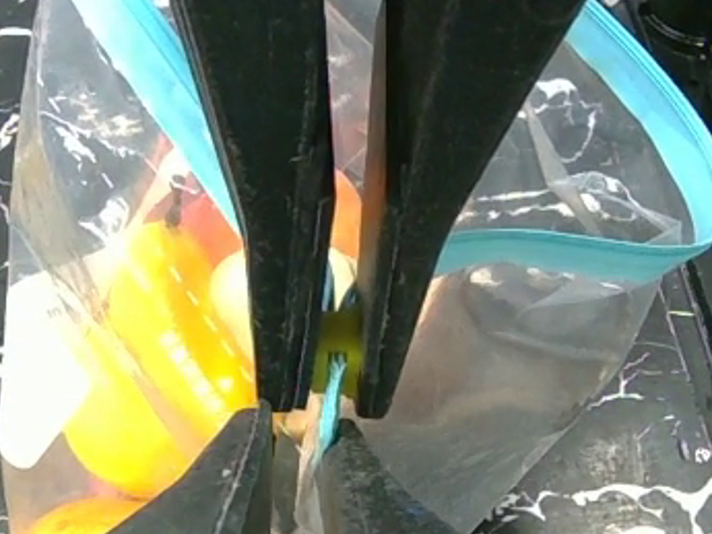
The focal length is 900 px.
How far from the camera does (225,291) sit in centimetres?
18.3

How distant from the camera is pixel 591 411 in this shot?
0.38 meters

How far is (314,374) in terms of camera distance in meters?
0.14

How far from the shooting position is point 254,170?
11.4cm

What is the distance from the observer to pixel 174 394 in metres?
0.17

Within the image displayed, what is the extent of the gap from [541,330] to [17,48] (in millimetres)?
450

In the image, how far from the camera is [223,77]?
0.345ft

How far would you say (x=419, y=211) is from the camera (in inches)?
4.73

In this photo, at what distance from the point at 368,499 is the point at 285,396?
3.8cm

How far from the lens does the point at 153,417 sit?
175 mm

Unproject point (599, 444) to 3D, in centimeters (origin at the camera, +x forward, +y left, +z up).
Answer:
(36.9, -10.0, -7.3)

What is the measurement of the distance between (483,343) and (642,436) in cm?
18.6

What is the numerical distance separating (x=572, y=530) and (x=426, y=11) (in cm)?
28.6

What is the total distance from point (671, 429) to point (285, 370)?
277mm

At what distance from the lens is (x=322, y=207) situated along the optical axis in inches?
4.74

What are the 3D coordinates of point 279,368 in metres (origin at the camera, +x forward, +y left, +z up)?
(0.136, 0.012, -0.016)

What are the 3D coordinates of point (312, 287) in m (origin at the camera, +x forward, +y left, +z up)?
(0.128, 0.006, -0.003)
